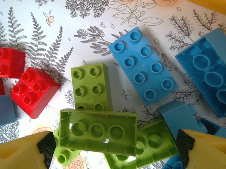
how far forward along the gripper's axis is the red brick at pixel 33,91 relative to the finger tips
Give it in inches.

The red brick at pixel 33,91 lies ahead of the gripper tips, along the gripper axis, by 2.0 in.

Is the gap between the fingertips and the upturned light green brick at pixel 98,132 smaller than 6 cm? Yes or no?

Yes

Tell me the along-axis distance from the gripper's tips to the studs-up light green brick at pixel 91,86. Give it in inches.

The approach-axis offset between the TCP and the studs-up light green brick at pixel 91,86 is 1.6 in.

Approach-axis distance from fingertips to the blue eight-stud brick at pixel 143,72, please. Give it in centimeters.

In the pointing direction, the distance still to close between the jaws and the blue eight-stud brick at pixel 143,72 is 4.0 cm.

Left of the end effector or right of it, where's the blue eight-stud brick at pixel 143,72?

From the hand's current position, the blue eight-stud brick at pixel 143,72 is to the right.

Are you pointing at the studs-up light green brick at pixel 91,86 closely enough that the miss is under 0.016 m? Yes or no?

No

